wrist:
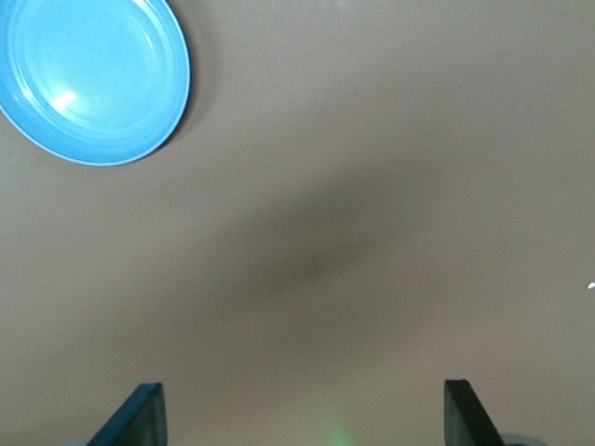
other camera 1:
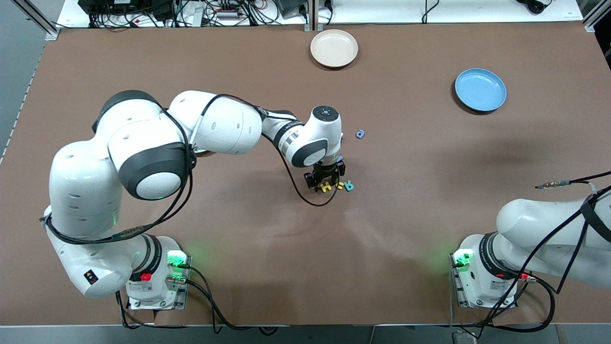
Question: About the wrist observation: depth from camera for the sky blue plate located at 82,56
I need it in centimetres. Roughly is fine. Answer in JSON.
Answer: {"answer_cm": 47}

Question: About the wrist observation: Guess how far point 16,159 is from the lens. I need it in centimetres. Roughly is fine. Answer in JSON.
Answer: {"answer_cm": 52}

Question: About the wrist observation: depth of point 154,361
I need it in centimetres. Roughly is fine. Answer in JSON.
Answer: {"answer_cm": 61}

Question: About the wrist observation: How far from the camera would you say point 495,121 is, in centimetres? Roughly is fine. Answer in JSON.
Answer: {"answer_cm": 46}

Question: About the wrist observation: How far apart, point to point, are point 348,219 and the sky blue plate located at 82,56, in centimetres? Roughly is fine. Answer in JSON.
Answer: {"answer_cm": 31}

